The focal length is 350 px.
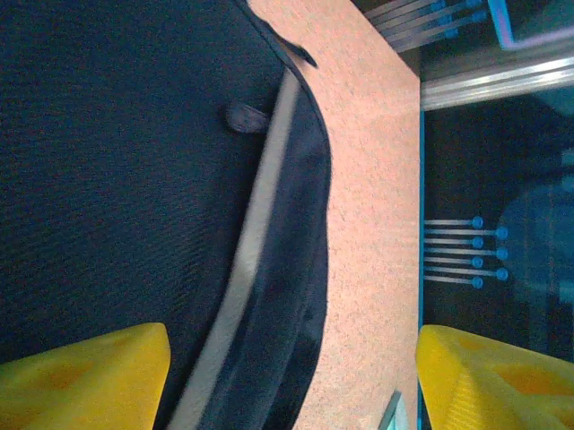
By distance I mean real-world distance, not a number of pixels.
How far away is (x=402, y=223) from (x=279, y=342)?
0.47 meters

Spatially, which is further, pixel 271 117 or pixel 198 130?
pixel 271 117

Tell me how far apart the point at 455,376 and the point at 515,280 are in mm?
651

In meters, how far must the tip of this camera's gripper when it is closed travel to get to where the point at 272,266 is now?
0.07

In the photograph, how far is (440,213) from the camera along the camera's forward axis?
2.262 ft

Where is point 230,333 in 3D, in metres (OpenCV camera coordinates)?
(-0.024, 0.051, 0.149)

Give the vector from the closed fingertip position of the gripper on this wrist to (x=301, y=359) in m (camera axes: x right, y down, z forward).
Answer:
(0.008, 0.059, 0.130)

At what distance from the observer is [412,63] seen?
1.992ft

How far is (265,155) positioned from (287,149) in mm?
12

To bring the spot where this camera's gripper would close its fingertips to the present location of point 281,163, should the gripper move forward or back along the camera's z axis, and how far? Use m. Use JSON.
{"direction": "forward", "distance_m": 0.076}

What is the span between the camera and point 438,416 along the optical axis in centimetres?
8.1

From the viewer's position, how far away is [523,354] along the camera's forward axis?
7.2 cm

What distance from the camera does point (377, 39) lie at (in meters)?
0.51

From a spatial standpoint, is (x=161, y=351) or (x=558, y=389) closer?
(x=558, y=389)

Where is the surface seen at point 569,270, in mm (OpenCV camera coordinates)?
(460, 91, 562)

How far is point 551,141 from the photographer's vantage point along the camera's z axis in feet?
1.93

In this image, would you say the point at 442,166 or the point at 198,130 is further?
the point at 442,166

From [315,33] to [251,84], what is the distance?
0.24m

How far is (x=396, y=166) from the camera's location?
566 millimetres

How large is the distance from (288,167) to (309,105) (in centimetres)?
4.0

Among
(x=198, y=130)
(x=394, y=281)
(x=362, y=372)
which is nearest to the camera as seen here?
(x=198, y=130)

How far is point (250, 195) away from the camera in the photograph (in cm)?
17.0

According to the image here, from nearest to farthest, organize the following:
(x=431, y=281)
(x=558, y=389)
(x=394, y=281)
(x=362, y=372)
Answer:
(x=558, y=389), (x=362, y=372), (x=394, y=281), (x=431, y=281)

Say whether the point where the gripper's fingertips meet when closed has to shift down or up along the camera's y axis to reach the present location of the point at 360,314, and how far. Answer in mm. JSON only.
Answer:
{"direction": "down", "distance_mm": 97}

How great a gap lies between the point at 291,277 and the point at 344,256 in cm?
26.1

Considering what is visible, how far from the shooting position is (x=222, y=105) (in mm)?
163

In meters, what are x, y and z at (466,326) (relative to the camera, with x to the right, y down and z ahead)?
(0.337, 0.210, 0.648)
